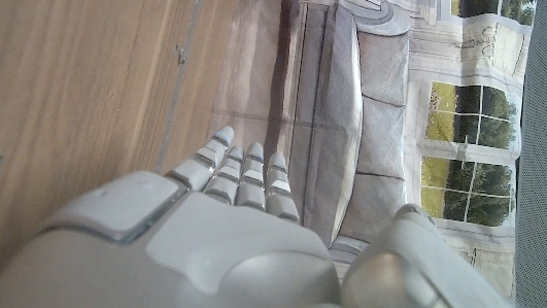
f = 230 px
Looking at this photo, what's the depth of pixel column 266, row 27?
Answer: 23.9 in
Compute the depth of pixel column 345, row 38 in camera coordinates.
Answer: 23.5 in
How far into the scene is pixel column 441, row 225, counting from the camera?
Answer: 25.1 in
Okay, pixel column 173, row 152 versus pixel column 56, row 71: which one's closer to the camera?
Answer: pixel column 56, row 71
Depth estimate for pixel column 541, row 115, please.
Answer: 26.6 in
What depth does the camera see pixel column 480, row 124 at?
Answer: 24.3 in
